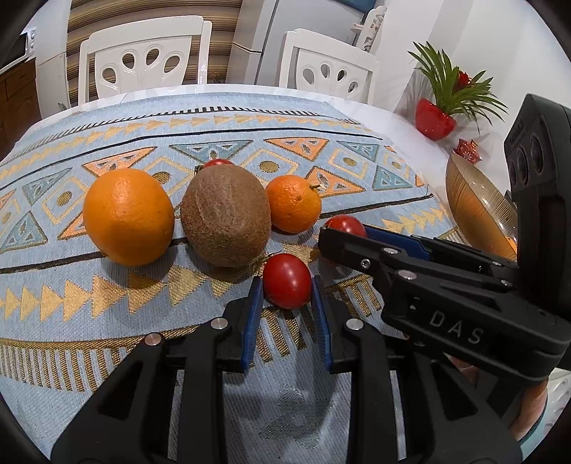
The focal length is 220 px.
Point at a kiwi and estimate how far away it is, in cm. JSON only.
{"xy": [225, 207], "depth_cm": 10.8}
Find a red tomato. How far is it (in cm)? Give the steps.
Position in the image: (286, 279)
Endpoints: (286, 253), (286, 309)
Size in the image = 309 − 253 = 56 px
Actual size ≈ 3.0 cm
Depth = focal length × actual size ÷ size in the image = 220 × 3.0 ÷ 56 = 11.8 cm
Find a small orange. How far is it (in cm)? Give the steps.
Position in the image: (294, 200)
Endpoints: (289, 175), (300, 232)
Size in the image = √((300 − 289)² + (232 − 175)²) = 58 px
Actual size ≈ 3.9 cm
Depth = focal length × actual size ÷ size in the image = 220 × 3.9 ÷ 58 = 14.8 cm
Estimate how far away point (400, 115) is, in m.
0.658
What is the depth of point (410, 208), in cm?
22.7
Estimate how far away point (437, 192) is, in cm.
28.1
